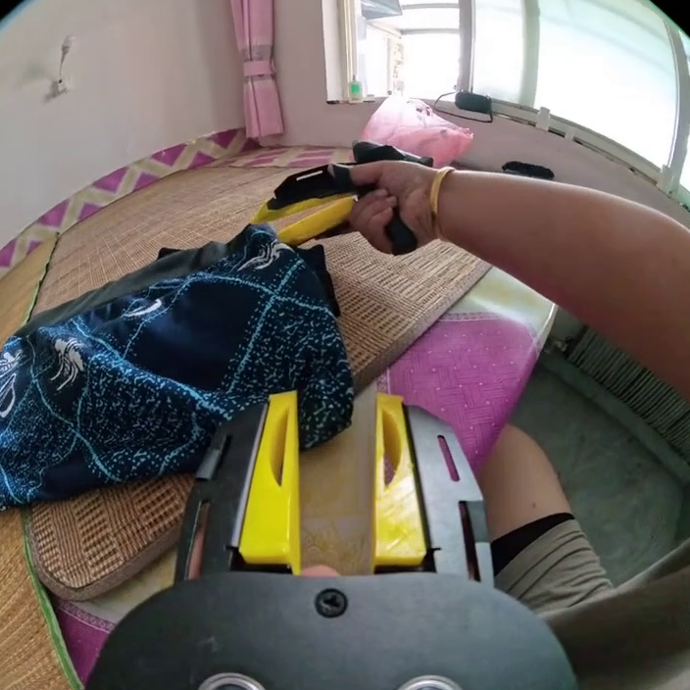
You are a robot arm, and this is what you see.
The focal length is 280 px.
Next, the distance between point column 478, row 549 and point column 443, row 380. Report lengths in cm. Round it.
About 16 centimeters

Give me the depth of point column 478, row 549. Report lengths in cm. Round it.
About 5 centimeters

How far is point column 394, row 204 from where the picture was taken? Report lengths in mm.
About 237 millimeters

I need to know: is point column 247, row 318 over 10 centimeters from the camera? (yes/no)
Yes

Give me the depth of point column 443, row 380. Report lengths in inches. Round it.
About 8 inches

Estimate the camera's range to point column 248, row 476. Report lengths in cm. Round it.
About 7 centimeters

